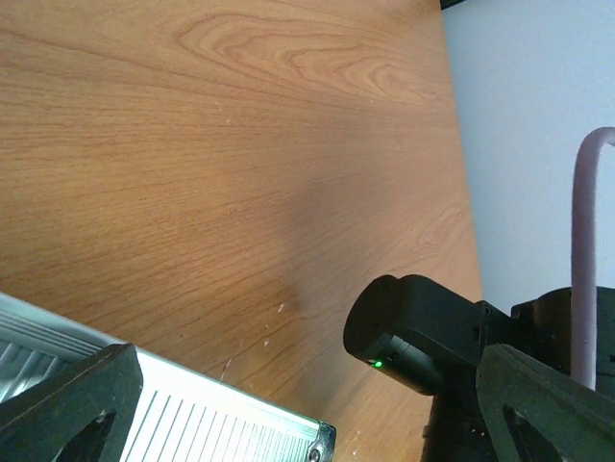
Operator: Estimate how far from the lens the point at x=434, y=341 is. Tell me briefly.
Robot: Roughly 18 centimetres from the viewpoint.
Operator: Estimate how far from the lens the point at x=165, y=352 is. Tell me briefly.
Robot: Roughly 16 centimetres from the viewpoint.
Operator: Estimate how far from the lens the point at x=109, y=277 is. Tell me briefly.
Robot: Roughly 14 centimetres from the viewpoint.
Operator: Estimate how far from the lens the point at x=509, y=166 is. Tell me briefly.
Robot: Roughly 67 centimetres from the viewpoint.
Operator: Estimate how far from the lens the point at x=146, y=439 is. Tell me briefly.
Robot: Roughly 12 centimetres from the viewpoint.
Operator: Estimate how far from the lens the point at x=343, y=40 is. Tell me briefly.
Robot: Roughly 30 centimetres from the viewpoint.
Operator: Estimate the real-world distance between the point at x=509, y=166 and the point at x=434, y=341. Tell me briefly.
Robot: Looks like 60 centimetres.
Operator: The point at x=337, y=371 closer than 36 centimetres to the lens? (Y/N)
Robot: Y.
